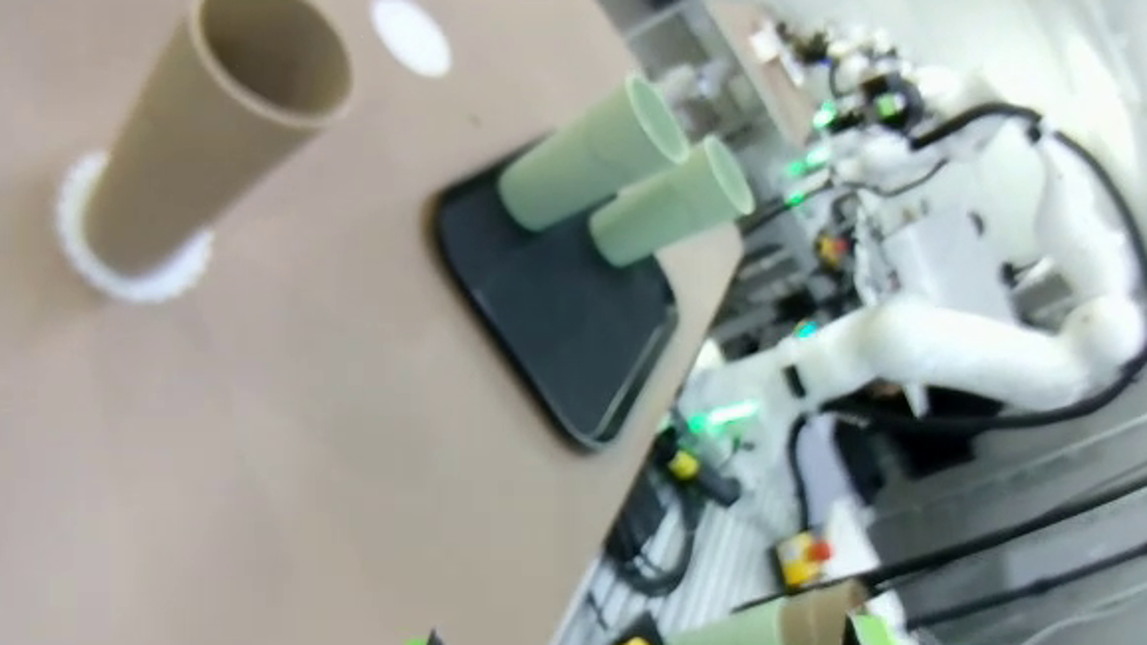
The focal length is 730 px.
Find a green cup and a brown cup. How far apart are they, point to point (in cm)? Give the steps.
Green cup: pixel (628, 137), depth: about 57.1 cm
Brown cup: pixel (177, 137), depth: about 25.0 cm
Difference in the image plane: about 22.9 cm
Depth difference = 57.1 - 25.0 = 32.1 cm
Straight-line distance = sqrt(difference in the image plane^2 + depth difference^2) = sqrt(22.9^2 + 32.1^2) = 39.4 cm
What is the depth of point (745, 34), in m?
2.326
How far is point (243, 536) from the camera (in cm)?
34.7
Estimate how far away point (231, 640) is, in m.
0.320
